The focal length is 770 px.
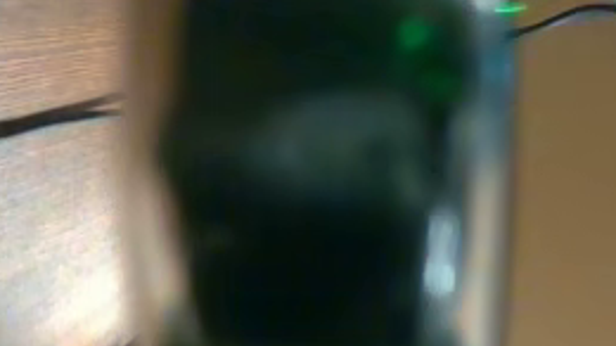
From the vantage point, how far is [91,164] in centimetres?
38.0

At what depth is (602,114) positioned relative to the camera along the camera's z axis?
0.80 metres

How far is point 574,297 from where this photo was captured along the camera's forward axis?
0.85 m

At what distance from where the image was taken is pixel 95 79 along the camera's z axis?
35.1cm

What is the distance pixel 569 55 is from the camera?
79.9 cm

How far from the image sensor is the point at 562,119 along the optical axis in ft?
2.67

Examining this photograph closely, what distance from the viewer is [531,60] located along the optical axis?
0.82 metres

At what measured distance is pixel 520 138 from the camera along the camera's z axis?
836 millimetres
